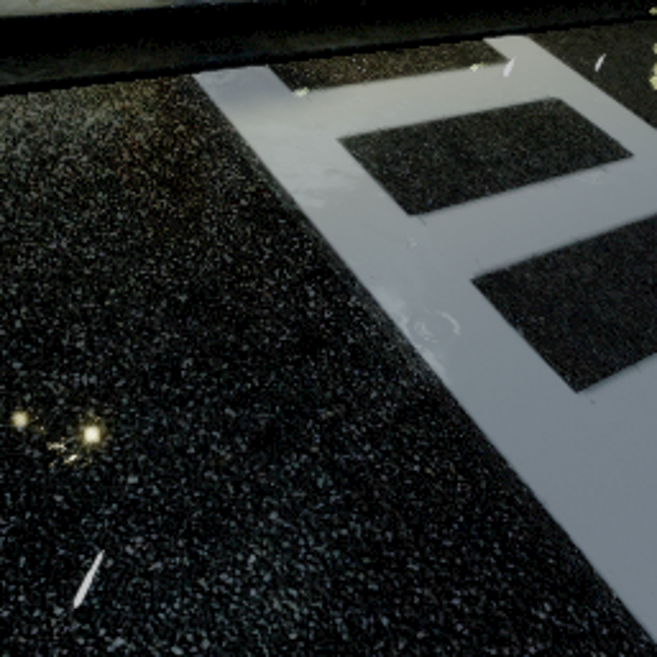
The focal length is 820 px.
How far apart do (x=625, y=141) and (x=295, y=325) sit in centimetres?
294

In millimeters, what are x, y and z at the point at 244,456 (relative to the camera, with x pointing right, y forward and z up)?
(-280, 3389, -452)

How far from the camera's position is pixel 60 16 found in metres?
5.17

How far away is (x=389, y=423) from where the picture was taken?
3.53m

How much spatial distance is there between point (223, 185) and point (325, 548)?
7.11 ft

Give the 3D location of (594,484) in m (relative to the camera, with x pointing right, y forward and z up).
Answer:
(1.09, 3.37, -0.64)

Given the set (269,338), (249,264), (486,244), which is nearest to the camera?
(269,338)

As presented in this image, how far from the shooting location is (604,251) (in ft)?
14.6

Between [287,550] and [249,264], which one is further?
[249,264]

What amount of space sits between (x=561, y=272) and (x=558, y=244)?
0.25 meters

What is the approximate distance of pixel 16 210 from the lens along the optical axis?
428 centimetres

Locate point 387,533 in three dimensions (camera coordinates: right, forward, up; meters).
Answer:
(0.24, 3.19, -0.72)

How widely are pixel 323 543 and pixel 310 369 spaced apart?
0.80m

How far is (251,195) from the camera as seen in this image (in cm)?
453

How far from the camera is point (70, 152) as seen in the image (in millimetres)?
4651

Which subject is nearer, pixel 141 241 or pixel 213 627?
pixel 213 627

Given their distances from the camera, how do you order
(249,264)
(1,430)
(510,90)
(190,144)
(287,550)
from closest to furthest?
(287,550), (1,430), (249,264), (190,144), (510,90)

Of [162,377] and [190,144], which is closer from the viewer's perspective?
[162,377]

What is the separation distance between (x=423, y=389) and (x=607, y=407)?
841 mm

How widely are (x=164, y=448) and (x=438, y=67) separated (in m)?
3.66

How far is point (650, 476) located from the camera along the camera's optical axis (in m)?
3.41

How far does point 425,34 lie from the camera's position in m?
6.09

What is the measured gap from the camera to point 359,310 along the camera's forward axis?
13.1ft
